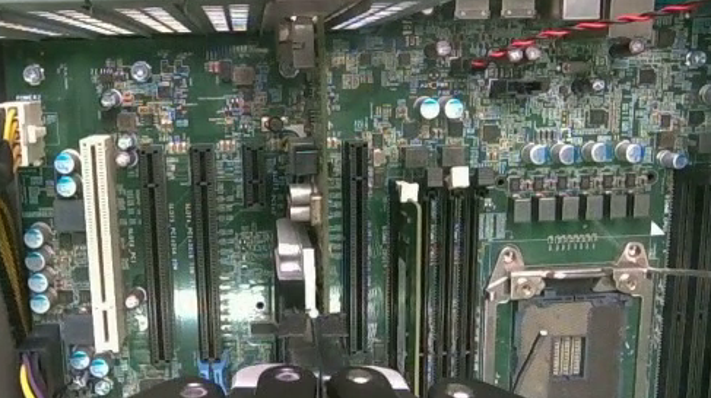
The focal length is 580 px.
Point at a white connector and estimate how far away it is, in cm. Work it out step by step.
Location: (101, 236)
Edges: (97, 134), (109, 351)
Apparent size = √((109 − 97)² + (351 − 134)²) = 217 px
Physical size ≈ 8.6 cm
Depth = focal length × physical size / apparent size = 580 × 8.6 / 217 = 23.0 cm
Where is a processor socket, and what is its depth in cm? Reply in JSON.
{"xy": [573, 343], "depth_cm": 25.2}
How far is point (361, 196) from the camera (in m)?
0.236
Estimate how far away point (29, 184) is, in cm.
23.1
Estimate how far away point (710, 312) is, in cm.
25.4
